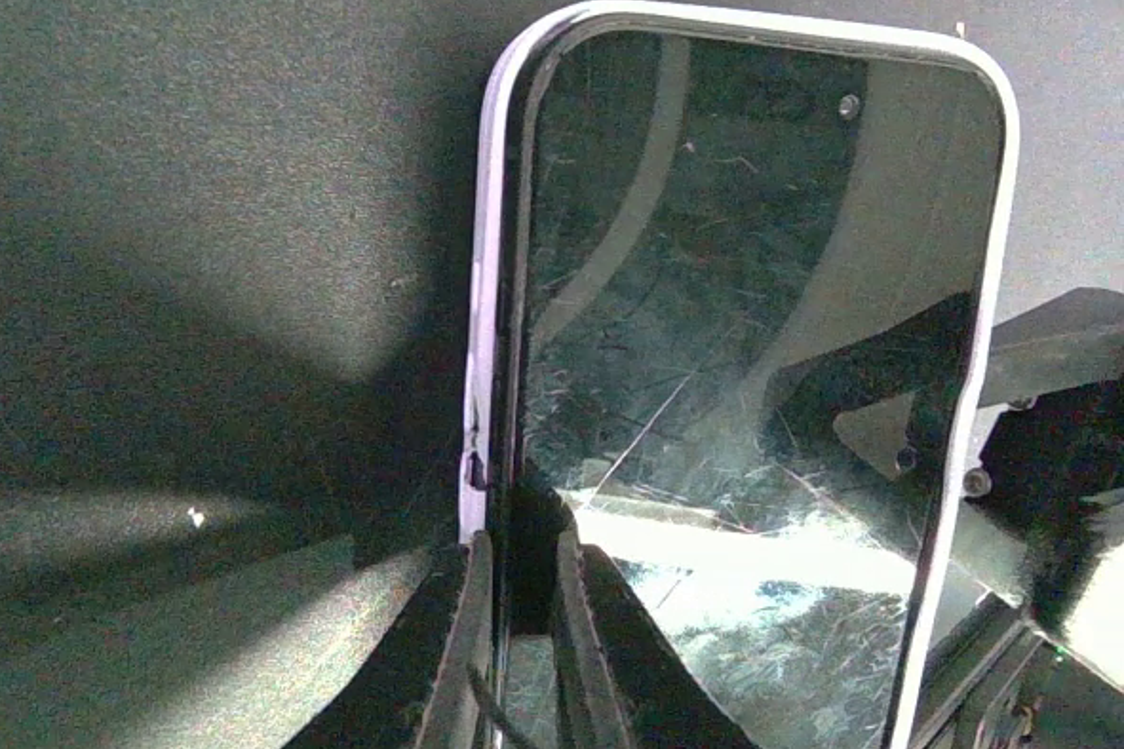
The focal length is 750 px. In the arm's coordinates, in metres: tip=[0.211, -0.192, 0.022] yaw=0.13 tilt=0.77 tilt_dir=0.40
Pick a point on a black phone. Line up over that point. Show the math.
Black phone: at (746, 210)
Going straight down, the gripper lands at: (496, 567)
Gap right in the image ≈ 0.036 m
Gap up in the image ≈ 0.046 m
Image right, in the arm's axes = (cos(yaw), sin(yaw)) = (cos(0.13), sin(0.13)) = (0.992, 0.130)
Image up, in the arm's axes = (-sin(yaw), cos(yaw)) = (-0.130, 0.992)
Move = gap right · image right + gap up · image up = 0.036 · (0.992, 0.130) + 0.046 · (-0.130, 0.992) = (0.030, 0.050) m
Goal = tip + move = (0.211, -0.192) + (0.030, 0.050) = (0.241, -0.142) m
Length of the move = √(0.030² + 0.050²) = 0.058 m
Lined up to begin with (within 0.02 m)? 0.058 ≥ 0.02, so no
